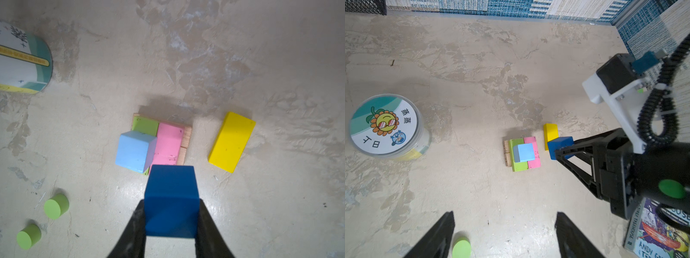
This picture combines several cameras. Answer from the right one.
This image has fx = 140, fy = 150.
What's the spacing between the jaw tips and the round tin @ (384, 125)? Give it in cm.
19.3 cm

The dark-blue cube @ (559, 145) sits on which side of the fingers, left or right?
Right

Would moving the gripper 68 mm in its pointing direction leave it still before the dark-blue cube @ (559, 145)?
Yes

